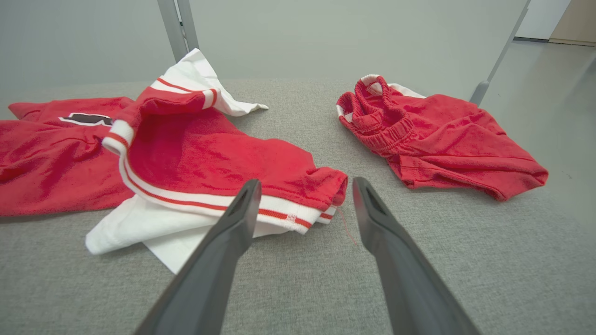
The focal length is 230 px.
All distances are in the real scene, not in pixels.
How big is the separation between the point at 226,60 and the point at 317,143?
56.8 centimetres

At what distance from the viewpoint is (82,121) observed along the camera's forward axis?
0.205 metres

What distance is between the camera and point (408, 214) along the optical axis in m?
0.188

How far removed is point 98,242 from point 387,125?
0.805 ft

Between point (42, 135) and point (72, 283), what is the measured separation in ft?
0.435

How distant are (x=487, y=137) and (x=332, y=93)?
0.209 m

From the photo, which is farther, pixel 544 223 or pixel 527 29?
pixel 527 29

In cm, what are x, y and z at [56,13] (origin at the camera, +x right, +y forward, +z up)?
(-61.1, 53.8, 39.2)

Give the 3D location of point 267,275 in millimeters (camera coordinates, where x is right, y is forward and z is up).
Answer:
(-18, 150, -72)

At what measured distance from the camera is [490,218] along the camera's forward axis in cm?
19.0

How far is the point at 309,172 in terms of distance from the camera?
0.149 meters

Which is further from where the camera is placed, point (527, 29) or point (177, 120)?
point (527, 29)

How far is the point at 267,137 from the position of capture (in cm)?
25.3

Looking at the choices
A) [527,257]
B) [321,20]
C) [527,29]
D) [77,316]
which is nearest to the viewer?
[77,316]

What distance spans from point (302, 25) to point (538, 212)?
0.648 m

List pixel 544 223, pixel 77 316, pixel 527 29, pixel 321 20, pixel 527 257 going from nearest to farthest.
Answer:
pixel 77 316
pixel 527 257
pixel 544 223
pixel 321 20
pixel 527 29

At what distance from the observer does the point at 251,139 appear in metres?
0.189

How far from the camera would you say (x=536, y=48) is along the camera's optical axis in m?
2.432

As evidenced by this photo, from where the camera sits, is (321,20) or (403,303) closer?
(403,303)

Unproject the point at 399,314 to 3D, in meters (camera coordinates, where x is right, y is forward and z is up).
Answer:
(0.029, 0.063, -0.041)

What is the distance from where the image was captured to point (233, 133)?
0.650 ft

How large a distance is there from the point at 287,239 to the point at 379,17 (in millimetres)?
707

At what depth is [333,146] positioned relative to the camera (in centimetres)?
24.7
